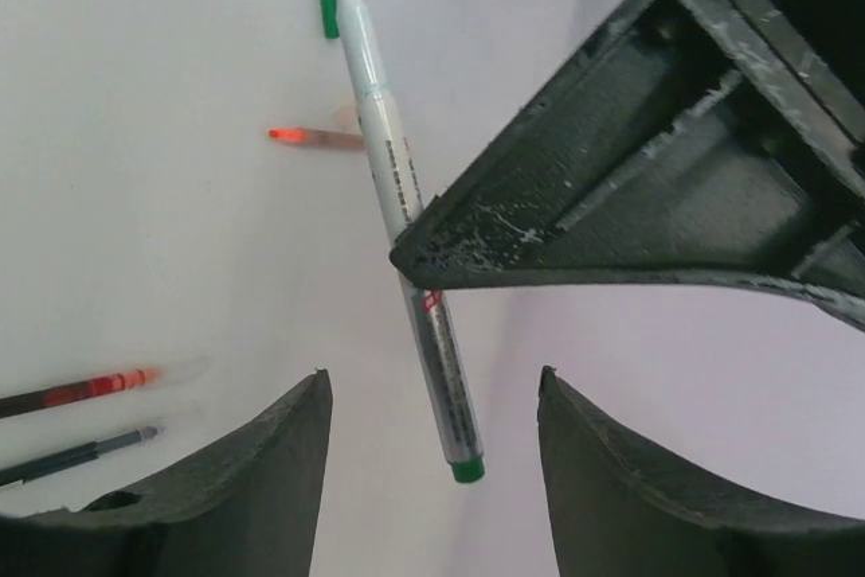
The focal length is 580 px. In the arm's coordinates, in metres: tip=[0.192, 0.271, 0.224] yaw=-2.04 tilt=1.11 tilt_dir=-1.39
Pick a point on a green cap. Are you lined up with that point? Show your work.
Green cap: at (466, 470)
Where the gripper would land if lowered vertically: (435, 384)
Gap right in the picture ≈ 0.004 m
Gap up in the picture ≈ -0.025 m
Picture right, in the arm's axes = (cos(yaw), sin(yaw)) = (cos(-2.04), sin(-2.04)) = (-0.452, -0.892)
Picture up, in the arm's axes = (-sin(yaw), cos(yaw)) = (0.892, -0.452)
Move = gap right × picture right + gap up × picture up = 0.004 × (-0.452, -0.892) + (-0.025) × (0.892, -0.452) = (-0.024, 0.008) m
Target = tip + move = (0.192, 0.271) + (-0.024, 0.008) = (0.168, 0.279) m
Length of the move = √((-0.024)² + 0.008²) = 0.025 m
Lined up (within 0.02 m)? 0.025 ≥ 0.02, so no
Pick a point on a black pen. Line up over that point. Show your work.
Black pen: at (11, 476)
Where the gripper would land if lowered vertically: (435, 384)
Gap right in the picture ≈ -0.023 m
Gap up in the picture ≈ -0.091 m
Picture right, in the arm's axes = (cos(yaw), sin(yaw)) = (cos(-2.04), sin(-2.04)) = (-0.452, -0.892)
Picture up, in the arm's axes = (-sin(yaw), cos(yaw)) = (0.892, -0.452)
Move = gap right × picture right + gap up × picture up = -0.023 × (-0.452, -0.892) + (-0.091) × (0.892, -0.452) = (-0.071, 0.062) m
Target = tip + move = (0.192, 0.271) + (-0.071, 0.062) = (0.121, 0.333) m
Length of the move = √((-0.071)² + 0.062²) = 0.094 m
Already lined up (within 0.02 m)? 0.094 ≥ 0.02, so no
